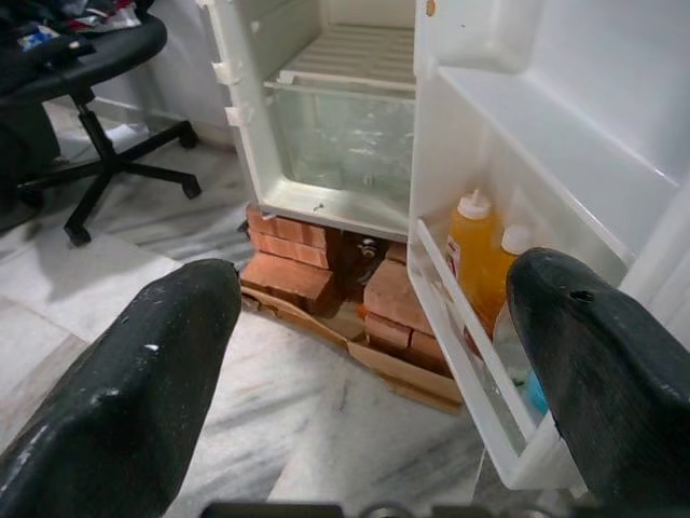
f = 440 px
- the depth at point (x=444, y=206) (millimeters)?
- Around 579 mm
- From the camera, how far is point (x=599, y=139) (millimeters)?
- Around 333 mm
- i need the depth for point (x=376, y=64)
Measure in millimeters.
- Around 768 mm
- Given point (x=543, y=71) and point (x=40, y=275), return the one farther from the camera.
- Point (x=40, y=275)
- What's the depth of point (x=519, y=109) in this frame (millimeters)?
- Around 376 mm
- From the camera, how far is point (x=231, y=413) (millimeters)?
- Around 858 mm
